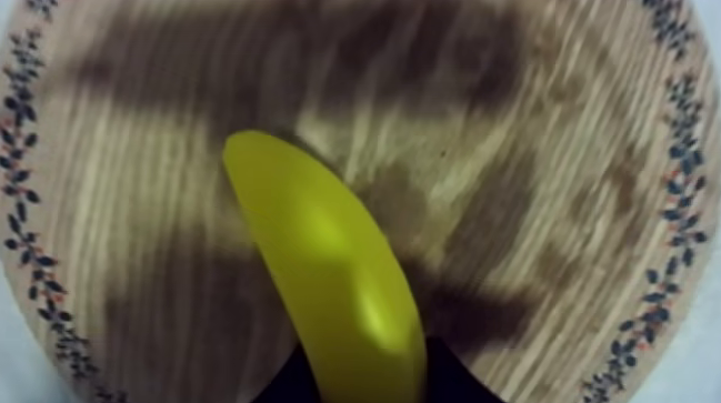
**Question:** The board located at column 543, row 160: more than 6 cm from the lens or not?
**Answer:** Yes.

**Question:** Please tell me the depth of the spot at column 346, row 168 as seen from the camera. Answer in centimetres.
**Answer:** Around 15.0 cm.

**Question:** Determine the distance from the spot at column 478, row 81 to the board located at column 543, row 160. Answer in centimetres.
**Answer:** Around 3.8 cm.

**Question:** Which of the spot at column 698, row 103 and the spot at column 598, row 375 is the camera farther from?
**Answer:** The spot at column 598, row 375.

**Question:** Guess how far the spot at column 478, row 81 is from the lens. Answer in centimetres.
**Answer:** Around 14.3 cm.

**Question:** Between the spot at column 698, row 103 and the spot at column 497, row 107, what's the distance? Answer in centimetres.
**Answer:** Around 9.9 cm.

**Question:** What's the camera depth reading for the spot at column 714, row 148? Answer in centimetres.
**Answer:** Around 14.4 cm.

**Question:** Would the spot at column 497, row 107 be more than 6 cm from the camera in this shot?
**Answer:** Yes.

